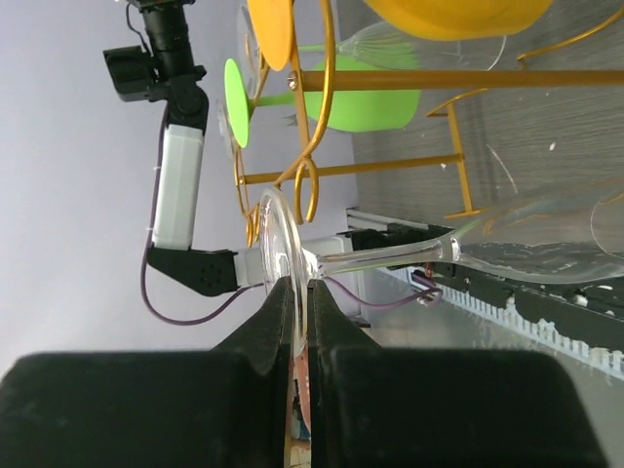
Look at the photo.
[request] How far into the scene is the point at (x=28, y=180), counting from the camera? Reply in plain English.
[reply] The point at (x=28, y=180) sits 29.8 inches from the camera.
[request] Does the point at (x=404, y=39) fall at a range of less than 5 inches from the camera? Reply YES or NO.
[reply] NO.
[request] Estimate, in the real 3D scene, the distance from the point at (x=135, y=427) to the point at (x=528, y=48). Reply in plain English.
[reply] A straight line from the point at (x=135, y=427) to the point at (x=528, y=48) would be 20.8 inches long.
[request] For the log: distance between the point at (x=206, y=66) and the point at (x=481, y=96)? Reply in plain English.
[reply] The real-world distance between the point at (x=206, y=66) and the point at (x=481, y=96) is approximately 23.0 inches.
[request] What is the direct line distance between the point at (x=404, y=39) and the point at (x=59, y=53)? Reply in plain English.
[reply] In the real scene, the point at (x=404, y=39) and the point at (x=59, y=53) are separated by 29.0 inches, point to point.
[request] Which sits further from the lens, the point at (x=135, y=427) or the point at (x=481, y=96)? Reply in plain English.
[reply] Out of the point at (x=481, y=96) and the point at (x=135, y=427), the one further from the camera is the point at (x=481, y=96).
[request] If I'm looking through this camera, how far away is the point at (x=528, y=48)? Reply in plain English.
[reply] The point at (x=528, y=48) lies at roughly 16.8 inches from the camera.
